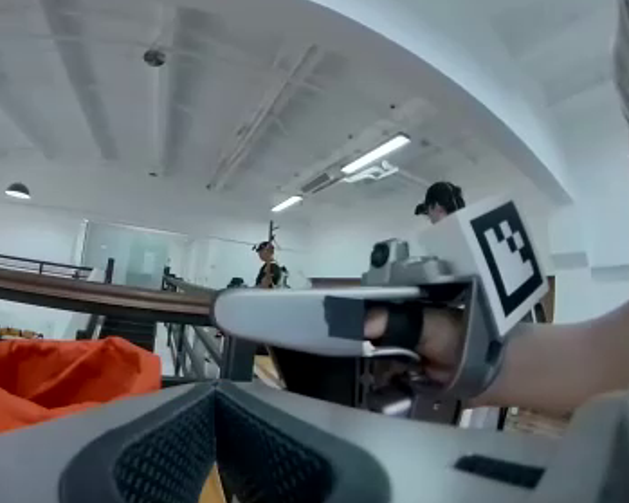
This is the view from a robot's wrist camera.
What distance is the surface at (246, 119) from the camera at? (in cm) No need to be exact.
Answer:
about 358 cm
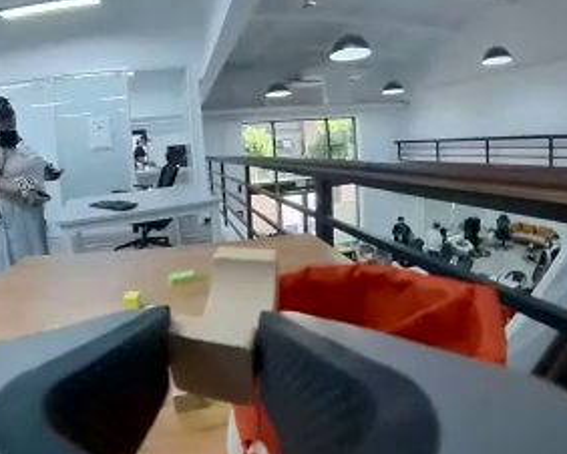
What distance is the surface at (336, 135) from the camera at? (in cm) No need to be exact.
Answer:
about 603 cm
